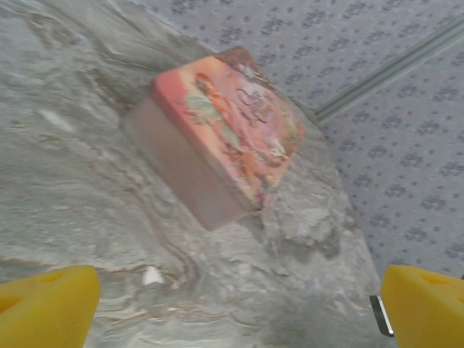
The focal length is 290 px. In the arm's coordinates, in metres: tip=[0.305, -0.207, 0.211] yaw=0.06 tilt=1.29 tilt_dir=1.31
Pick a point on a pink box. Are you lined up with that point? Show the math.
Pink box: at (216, 130)
Going straight down, the gripper lands at: (35, 345)
Offset right in the image ≈ 0.067 m
Offset up in the image ≈ 0.198 m
Image right, in the arm's axes = (cos(yaw), sin(yaw)) = (cos(0.06), sin(0.06)) = (0.998, 0.060)
Image up, in the arm's axes = (-sin(yaw), cos(yaw)) = (-0.060, 0.998)
Move = offset right × image right + offset up × image up = 0.067 × (0.998, 0.060) + 0.198 × (-0.060, 0.998) = (0.055, 0.202) m
Target = tip + move = (0.305, -0.207) + (0.055, 0.202) = (0.360, -0.005) m
Length of the move = √(0.055² + 0.202²) = 0.209 m
Lined up (within 0.02 m)? 0.209 ≥ 0.02, so no
